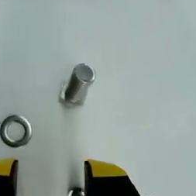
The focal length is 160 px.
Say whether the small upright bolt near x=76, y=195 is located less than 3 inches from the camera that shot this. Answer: No
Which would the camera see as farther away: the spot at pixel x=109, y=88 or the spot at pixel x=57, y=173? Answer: The spot at pixel x=109, y=88
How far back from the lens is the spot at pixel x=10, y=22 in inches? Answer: 7.5 inches
